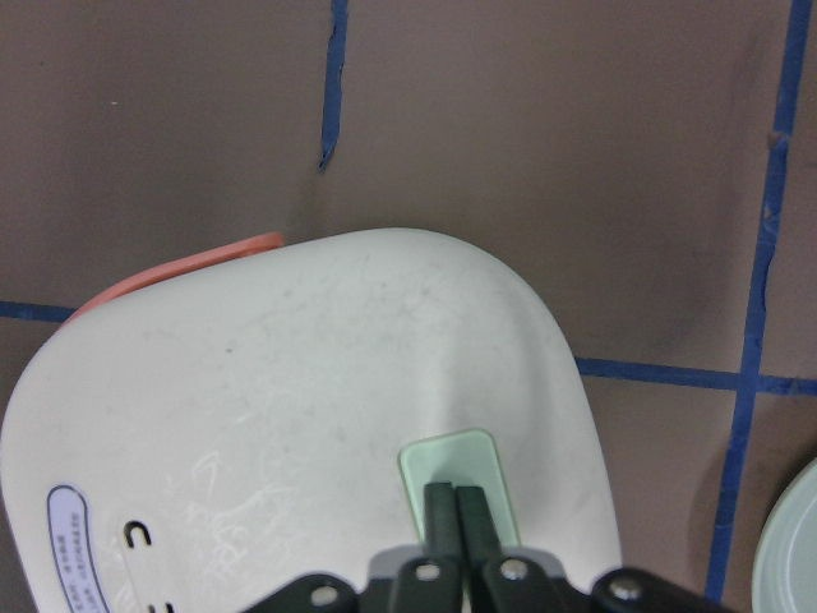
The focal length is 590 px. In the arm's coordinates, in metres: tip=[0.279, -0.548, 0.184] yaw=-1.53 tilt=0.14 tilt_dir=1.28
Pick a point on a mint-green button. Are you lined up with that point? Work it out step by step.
Mint-green button: at (441, 462)
Where the gripper would land: (474, 390)
Offset right in the picture ≈ -0.004 m
Offset up in the picture ≈ 0.017 m (measured parallel to the ground, though from here the point appears below the landing spot)
Picture right, in the arm's axes = (cos(yaw), sin(yaw)) = (cos(-1.53), sin(-1.53)) = (0.041, -0.999)
Picture up, in the arm's axes = (-sin(yaw), cos(yaw)) = (0.999, 0.041)
Move = offset right * picture right + offset up * picture up = -0.004 * (0.041, -0.999) + 0.017 * (0.999, 0.041) = (0.017, 0.005) m
Target = tip + move = (0.279, -0.548) + (0.017, 0.005) = (0.296, -0.543) m
Length of the move = sqrt(0.017^2 + 0.005^2) = 0.018 m
Lined up (within 0.02 m)? 0.018 < 0.02, so yes
